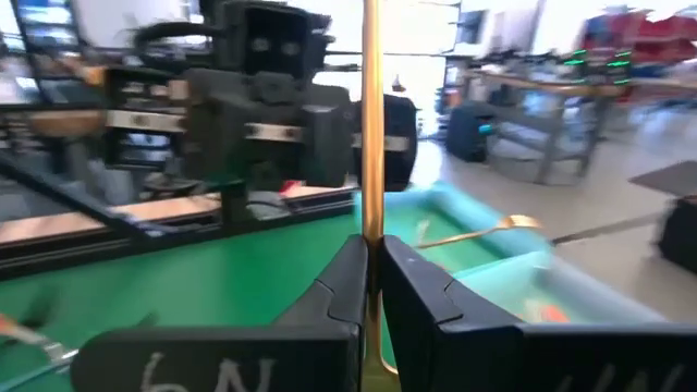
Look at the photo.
Report the depth difference of the point at column 63, row 107 with respect to the point at column 221, row 176.
1. 1105 mm
2. 2138 mm
1
Is the slim all-gold fork @ column 370, row 130 more distant from the camera than 130 mm?
1. No
2. Yes
1
nearer the camera? the point at column 121, row 222 or the point at column 611, row 231
1. the point at column 121, row 222
2. the point at column 611, row 231
1
camera to the point at column 344, row 201 distance pls
1. 685 mm
2. 476 mm
1
what depth is the point at column 449, row 197 at
1. 656 mm
2. 1358 mm
1
How far does the point at column 45, row 184 lie from the point of view of this shot?
1. 246 mm
2. 136 mm
3. 444 mm
4. 802 mm
3
Kindly provide the distance between the slim all-gold fork @ column 370, row 130 and the point at column 449, row 197.
1. 132 mm
2. 277 mm
3. 62 mm
4. 584 mm
4
